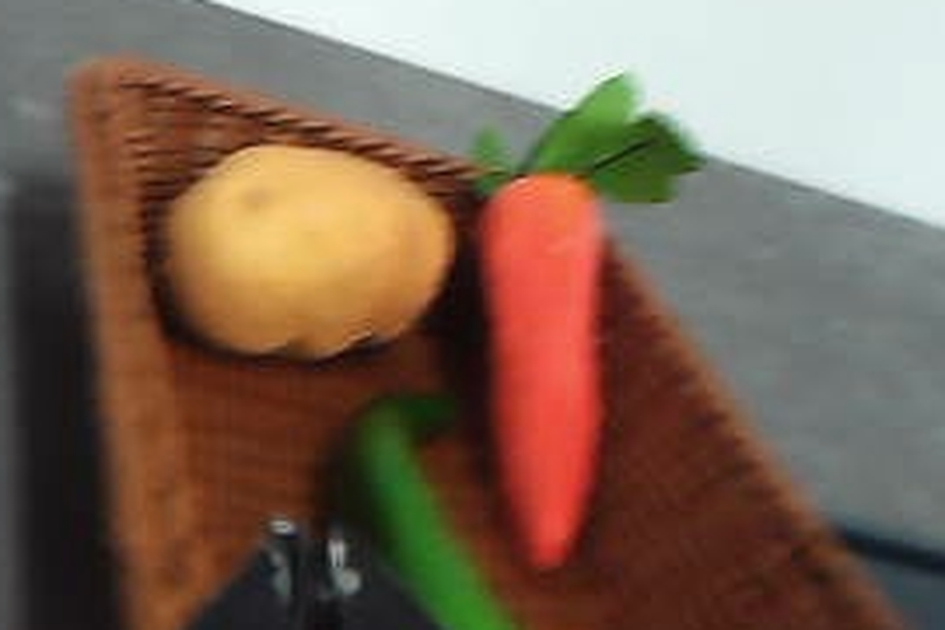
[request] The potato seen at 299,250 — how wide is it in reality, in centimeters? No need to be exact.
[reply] Around 6 centimeters.
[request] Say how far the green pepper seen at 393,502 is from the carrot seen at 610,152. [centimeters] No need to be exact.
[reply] Around 19 centimeters.
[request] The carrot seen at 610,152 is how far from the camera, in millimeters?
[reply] Around 524 millimeters.
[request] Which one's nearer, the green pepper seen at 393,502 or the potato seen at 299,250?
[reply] The green pepper.
